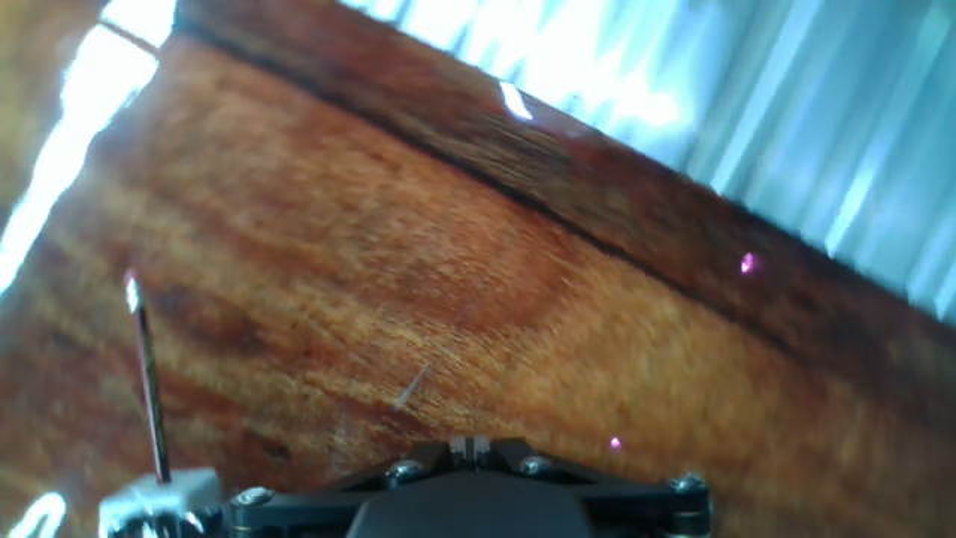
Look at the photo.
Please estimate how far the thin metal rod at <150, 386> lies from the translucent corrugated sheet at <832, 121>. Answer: About 450 mm.
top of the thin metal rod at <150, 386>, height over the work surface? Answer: It reaches 54 mm.
